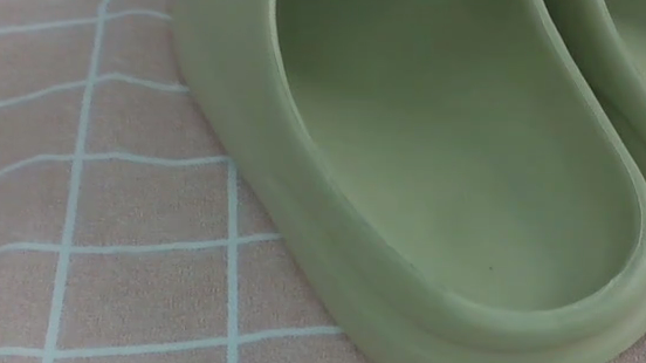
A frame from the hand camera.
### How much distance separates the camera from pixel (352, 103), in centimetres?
It's roughly 33.3 centimetres from the lens.

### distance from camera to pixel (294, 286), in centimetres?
Its depth is about 29.3 centimetres.

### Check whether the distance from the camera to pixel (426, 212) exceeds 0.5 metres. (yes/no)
no

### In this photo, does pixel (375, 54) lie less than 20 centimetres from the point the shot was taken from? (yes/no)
no

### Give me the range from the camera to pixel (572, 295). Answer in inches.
It's roughly 10.3 inches from the lens.

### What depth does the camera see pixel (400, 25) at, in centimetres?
That's 35.9 centimetres.

